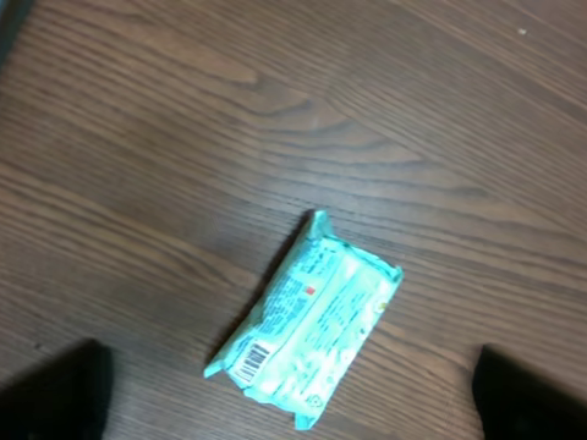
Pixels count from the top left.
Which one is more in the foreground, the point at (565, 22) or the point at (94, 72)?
The point at (94, 72).

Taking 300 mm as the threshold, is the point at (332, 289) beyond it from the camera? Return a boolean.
False

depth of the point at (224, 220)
About 264 mm.

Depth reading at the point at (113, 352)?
About 254 mm.

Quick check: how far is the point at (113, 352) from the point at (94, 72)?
About 180 mm.

